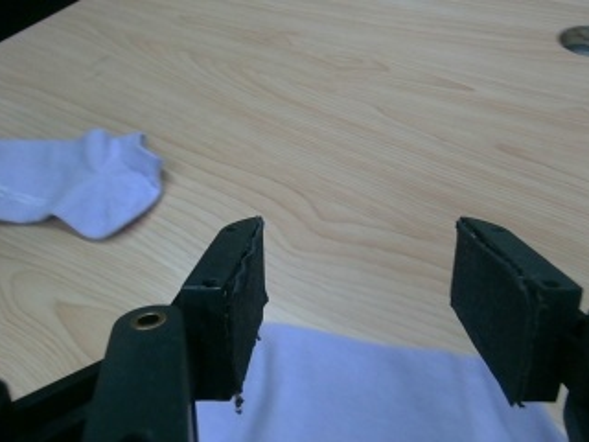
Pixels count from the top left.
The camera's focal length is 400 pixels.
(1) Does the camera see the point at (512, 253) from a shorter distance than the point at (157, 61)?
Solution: Yes.
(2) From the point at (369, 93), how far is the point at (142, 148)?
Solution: Approx. 173 mm.
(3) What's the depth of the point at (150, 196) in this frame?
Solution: Approx. 269 mm.
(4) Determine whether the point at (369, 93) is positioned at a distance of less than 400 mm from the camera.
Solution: Yes.
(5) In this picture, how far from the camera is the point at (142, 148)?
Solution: Approx. 290 mm.
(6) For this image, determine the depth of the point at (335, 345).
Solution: Approx. 189 mm.
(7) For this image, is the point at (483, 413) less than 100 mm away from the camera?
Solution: No.
